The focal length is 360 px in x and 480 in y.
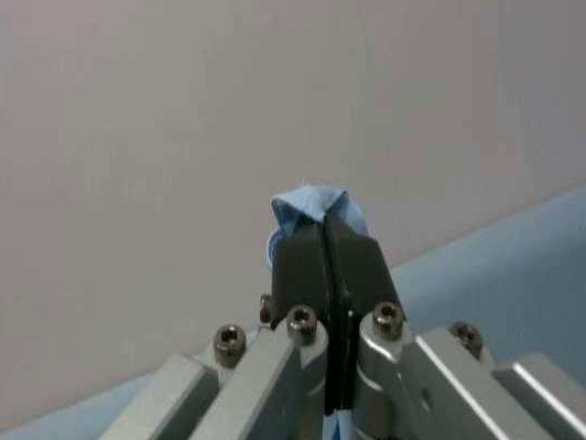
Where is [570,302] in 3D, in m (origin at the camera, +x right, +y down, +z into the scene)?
(0.441, 0.099, 0.570)

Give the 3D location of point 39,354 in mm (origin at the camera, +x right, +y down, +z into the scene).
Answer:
(-433, 172, 585)

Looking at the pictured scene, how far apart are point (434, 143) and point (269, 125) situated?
0.29 meters

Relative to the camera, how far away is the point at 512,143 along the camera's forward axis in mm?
634

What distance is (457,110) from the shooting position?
62.5 cm

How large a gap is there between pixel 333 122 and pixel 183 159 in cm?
25.5

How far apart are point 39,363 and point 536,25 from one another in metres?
0.95

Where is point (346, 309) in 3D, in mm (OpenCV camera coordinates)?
(15, 19, 103)

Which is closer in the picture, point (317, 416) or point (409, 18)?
point (317, 416)

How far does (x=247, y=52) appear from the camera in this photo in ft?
1.93

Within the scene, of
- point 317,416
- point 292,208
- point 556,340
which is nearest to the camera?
point 317,416

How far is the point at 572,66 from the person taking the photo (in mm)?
624

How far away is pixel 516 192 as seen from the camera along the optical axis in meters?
0.64

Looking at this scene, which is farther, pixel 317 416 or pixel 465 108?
pixel 465 108

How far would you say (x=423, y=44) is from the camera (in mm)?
613

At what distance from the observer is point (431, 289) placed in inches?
22.91

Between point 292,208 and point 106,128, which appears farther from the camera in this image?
point 106,128

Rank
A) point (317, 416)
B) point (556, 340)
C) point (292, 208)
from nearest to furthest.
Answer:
point (317, 416)
point (292, 208)
point (556, 340)

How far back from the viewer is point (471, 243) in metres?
0.60

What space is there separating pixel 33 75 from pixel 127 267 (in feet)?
0.91

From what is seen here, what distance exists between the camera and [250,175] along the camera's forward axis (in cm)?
59.7

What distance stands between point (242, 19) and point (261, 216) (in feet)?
0.80

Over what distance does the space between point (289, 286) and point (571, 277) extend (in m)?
0.64
